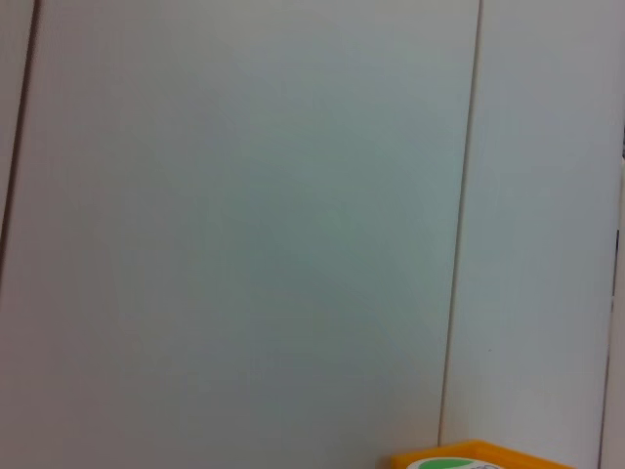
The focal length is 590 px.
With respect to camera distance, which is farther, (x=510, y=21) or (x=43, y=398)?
(x=510, y=21)

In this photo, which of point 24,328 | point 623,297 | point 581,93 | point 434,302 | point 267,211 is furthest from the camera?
point 623,297

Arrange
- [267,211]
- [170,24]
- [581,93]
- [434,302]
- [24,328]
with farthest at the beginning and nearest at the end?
1. [581,93]
2. [434,302]
3. [267,211]
4. [170,24]
5. [24,328]

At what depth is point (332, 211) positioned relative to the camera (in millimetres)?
466

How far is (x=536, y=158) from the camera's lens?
673 millimetres

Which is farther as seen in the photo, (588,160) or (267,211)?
(588,160)

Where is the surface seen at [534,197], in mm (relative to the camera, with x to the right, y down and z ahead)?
(258, -44, 674)

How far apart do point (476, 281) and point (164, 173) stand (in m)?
0.36

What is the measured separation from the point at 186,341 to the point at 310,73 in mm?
214

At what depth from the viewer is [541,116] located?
2.216ft

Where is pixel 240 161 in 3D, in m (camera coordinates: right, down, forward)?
(-0.045, -0.052, 0.409)

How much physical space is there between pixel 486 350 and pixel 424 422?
117 mm

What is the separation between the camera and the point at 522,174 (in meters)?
0.65

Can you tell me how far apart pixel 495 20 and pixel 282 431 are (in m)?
0.45

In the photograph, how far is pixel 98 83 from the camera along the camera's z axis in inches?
13.47

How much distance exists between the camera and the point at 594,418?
0.83 metres

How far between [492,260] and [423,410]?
176 millimetres

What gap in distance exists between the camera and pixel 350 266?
481 mm

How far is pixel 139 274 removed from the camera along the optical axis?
1.194ft

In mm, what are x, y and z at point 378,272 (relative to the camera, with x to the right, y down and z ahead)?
(62, 30, 504)

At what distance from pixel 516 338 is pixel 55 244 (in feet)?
1.68

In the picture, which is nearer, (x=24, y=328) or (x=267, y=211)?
(x=24, y=328)

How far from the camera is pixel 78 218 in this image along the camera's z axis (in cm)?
33.9
